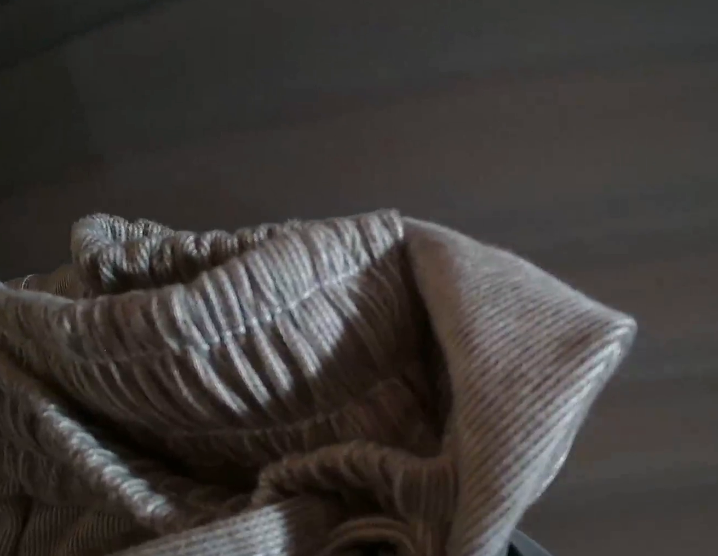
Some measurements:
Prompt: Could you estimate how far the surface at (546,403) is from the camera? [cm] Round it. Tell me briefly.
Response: The distance between the lens and the surface at (546,403) is 9cm.

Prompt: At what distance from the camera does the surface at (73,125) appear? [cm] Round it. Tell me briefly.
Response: Along the camera's viewing axis, the surface at (73,125) is 78cm out.

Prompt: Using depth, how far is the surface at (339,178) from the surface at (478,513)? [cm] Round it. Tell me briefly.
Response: From the surface at (339,178) to the surface at (478,513) it is 67cm.

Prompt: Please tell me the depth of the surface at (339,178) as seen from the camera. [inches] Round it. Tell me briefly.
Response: The camera is separated from the surface at (339,178) by 29in.

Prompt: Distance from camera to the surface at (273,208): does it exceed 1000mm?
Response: Nope

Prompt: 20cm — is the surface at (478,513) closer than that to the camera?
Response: Yep

